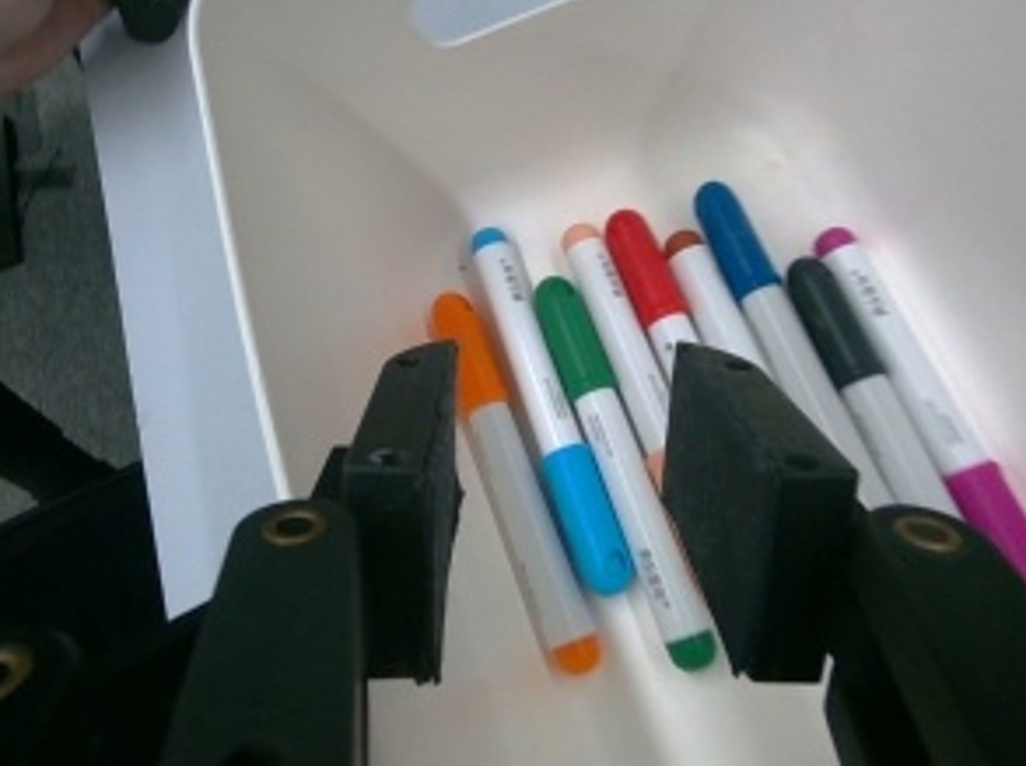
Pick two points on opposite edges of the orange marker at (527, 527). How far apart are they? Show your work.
Physical span ≈ 13.1 cm
Edge pixels: (441, 295), (580, 669)
Apparent span = √((580 − 441)² + (669 − 295)²) = 399 px
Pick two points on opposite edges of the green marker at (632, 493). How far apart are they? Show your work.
Physical span ≈ 13.1 cm
Edge pixels: (549, 282), (701, 666)
Apparent span = √((701 − 549)² + (666 − 282)²) = 413 px
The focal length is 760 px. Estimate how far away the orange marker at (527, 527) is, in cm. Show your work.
Distance from the camera = focal length × physical span ÷ apparent span = 760 × 13.1 ÷ 399 = 25.0 cm
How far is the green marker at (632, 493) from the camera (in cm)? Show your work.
Distance from the camera = focal length × physical span ÷ apparent span = 760 × 13.1 ÷ 413 = 24.1 cm
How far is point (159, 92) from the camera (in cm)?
35.8
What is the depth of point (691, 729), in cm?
22.8
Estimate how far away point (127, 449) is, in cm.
106.8
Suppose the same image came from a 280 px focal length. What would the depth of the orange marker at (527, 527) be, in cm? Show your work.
Distance from the camera = focal length × physical span ÷ apparent span = 280 × 13.1 ÷ 399 = 9.2 cm
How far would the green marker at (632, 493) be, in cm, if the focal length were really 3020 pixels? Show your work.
Distance from the camera = focal length × physical span ÷ apparent span = 3020 × 13.1 ÷ 413 = 95.8 cm
